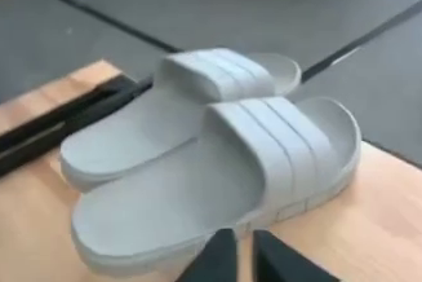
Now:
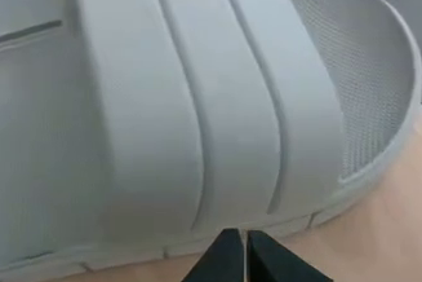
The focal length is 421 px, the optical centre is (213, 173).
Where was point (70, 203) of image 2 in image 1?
[238, 201]
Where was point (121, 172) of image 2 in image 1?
[267, 175]
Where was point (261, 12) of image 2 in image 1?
[289, 115]
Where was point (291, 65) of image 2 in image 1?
[307, 132]
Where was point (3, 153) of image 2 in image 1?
[199, 191]
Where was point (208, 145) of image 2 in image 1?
[290, 163]
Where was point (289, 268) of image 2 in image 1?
on the gripper
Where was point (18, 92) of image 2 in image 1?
[192, 169]
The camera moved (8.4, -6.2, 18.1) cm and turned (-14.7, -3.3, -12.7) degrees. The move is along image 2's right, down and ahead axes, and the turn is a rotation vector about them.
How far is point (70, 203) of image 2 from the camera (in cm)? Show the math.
Same point in image 1: (238, 201)
Lens distortion: small
Without the rotation = (238, 201) rotated by (14.7, 3.3, 12.7) degrees = (268, 100)
Parallax in x = 268 - 70 = 198 px
Pixels from centre = 268 - 213 = 55 px
Depth = (focal length · move right - pixels from centre · move ahead) / parallax = (421 · 8.4 - 55 · 18.1) / 198 = (3536.4 - 995.5) / 198 = 2540.9 / 198 = 12.8 cm
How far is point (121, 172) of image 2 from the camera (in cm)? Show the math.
Same point in image 1: (267, 175)
Lens distortion: small
Without the rotation = (267, 175) rotated by (14.7, 3.3, 12.7) degrees = (304, 80)
Parallax in x = 304 - 121 = 183 px
Pixels from centre = 304 - 213 = 91 px
Depth = (focal length · move right - pixels from centre · move ahead) / parallax = (421 · 8.4 - 91 · 18.1) / 183 = (3536.4 - 1647.1) / 183 = 1889.3 / 183 = 10.3 cm
